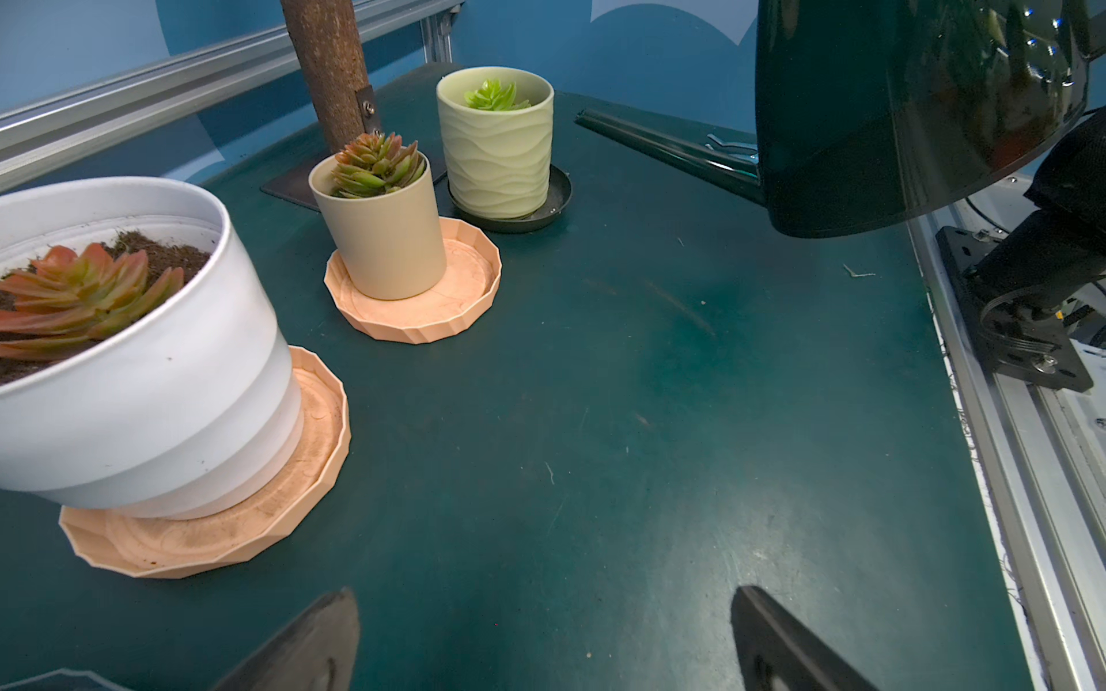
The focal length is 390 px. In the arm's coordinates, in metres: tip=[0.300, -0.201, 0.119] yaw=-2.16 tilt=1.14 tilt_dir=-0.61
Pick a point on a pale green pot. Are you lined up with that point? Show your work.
Pale green pot: at (497, 150)
Spot straight below the gripper: (538, 642)
Offset right in the picture: about -0.040 m
Offset up in the picture: about 0.328 m
Picture right, in the arm's axes = (cos(yaw), sin(yaw)) = (cos(-2.16), sin(-2.16)) = (-0.556, -0.831)
Picture up, in the arm's axes = (-sin(yaw), cos(yaw)) = (0.831, -0.556)
Move = offset right * picture right + offset up * picture up = -0.040 * (-0.556, -0.831) + 0.328 * (0.831, -0.556) = (0.295, -0.149) m
Target = tip + move = (0.300, -0.201) + (0.295, -0.149) = (0.595, -0.350) m
Distance to move = sqrt(0.295^2 + (-0.149)^2) = 0.330 m
Lined up (within 0.02 m)? 0.330 >= 0.02, so no
